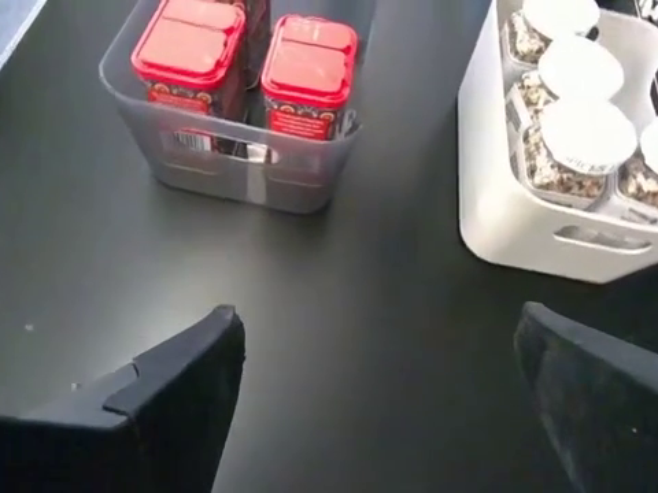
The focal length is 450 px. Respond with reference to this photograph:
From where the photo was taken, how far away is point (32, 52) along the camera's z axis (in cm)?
33.3

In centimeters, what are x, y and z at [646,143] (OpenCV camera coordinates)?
(17.1, -5.6, 23.4)

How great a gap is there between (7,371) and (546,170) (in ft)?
0.986

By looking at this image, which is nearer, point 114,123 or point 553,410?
point 553,410

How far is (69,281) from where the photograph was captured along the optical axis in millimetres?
257

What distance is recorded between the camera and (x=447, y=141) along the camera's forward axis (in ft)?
1.168

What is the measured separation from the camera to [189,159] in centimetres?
26.2

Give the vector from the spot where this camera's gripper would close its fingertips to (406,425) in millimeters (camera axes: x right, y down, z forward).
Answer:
(31, 81, 139)

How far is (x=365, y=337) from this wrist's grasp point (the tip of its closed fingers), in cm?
16.3

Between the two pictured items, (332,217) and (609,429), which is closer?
(609,429)

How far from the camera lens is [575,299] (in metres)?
0.305

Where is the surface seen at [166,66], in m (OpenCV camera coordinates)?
(-0.084, -0.093, 0.231)

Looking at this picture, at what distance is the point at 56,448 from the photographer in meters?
0.045

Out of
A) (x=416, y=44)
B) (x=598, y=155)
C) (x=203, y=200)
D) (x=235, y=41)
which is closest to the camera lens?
(x=598, y=155)

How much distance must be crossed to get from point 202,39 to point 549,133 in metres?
0.191

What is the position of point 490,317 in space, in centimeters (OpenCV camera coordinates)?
(10.6, 4.6, 28.8)

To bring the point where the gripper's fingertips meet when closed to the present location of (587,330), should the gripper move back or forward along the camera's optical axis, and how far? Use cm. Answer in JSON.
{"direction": "back", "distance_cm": 2.4}

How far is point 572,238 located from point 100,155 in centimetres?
30.5

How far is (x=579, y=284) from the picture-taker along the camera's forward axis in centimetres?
31.1

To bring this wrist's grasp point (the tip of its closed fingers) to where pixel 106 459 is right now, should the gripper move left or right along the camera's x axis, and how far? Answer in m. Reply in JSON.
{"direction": "left", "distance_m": 0.039}

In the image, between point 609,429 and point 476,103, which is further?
point 476,103

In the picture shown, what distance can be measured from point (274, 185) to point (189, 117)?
0.215 feet

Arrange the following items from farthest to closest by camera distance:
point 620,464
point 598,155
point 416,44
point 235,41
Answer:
point 416,44, point 235,41, point 598,155, point 620,464

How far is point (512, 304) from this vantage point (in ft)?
0.968

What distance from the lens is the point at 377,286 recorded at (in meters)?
0.286

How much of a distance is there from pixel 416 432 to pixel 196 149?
0.201 metres

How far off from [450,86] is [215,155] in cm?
23.5
